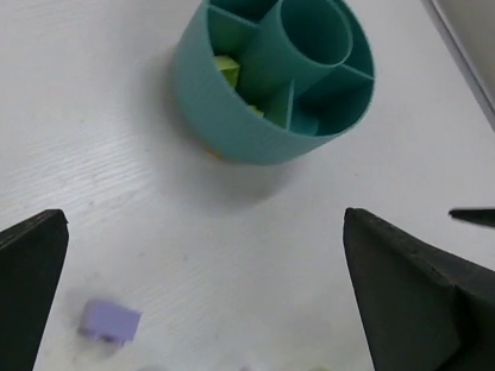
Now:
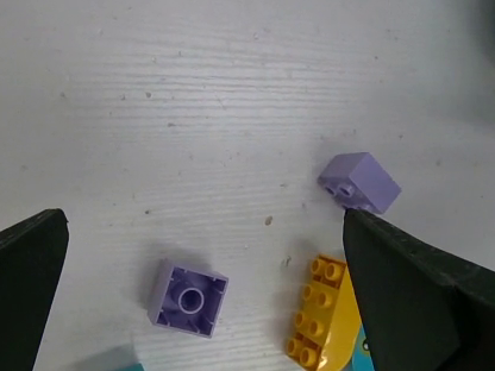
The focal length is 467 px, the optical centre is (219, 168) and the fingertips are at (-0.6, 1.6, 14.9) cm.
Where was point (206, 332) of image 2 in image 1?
out of view
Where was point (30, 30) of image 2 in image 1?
out of view
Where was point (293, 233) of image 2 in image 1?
out of view
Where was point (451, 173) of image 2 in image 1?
[200, 261]
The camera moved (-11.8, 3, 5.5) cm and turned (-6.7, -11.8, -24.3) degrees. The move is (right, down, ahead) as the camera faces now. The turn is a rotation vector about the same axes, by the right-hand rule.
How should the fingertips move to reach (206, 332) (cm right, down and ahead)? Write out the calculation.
Same point in image 1: out of view, so can't triangulate
Depth by eye ~ 23.7 cm
Right of the camera = (x - centre x) * depth / focal length = (206 - 219) * 23.7 / 467 = -0.7 cm
Down from the camera = (y - centre y) * depth / focal length = (332 - 168) * 23.7 / 467 = 8.3 cm
From the fingertips = (right, down, depth) - fingertips = (-0.7, 8.3, 23.7) - (-0.6, 1.6, 14.9) = (-0.1, 6.7, 8.8) cm
Would the fingertips close on that exact spot? no
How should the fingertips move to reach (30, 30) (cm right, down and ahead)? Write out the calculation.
Same point in image 1: out of view, so can't triangulate
Depth by eye ~ 23.3 cm
Right of the camera = (x - centre x) * depth / focal length = (30 - 219) * 23.3 / 467 = -9.4 cm
Down from the camera = (y - centre y) * depth / focal length = (30 - 168) * 23.3 / 467 = -6.9 cm
From the fingertips = (right, down, depth) - fingertips = (-9.4, -6.9, 23.3) - (-0.6, 1.6, 14.9) = (-8.8, -8.5, 8.4) cm
Would the fingertips close on that exact spot? no
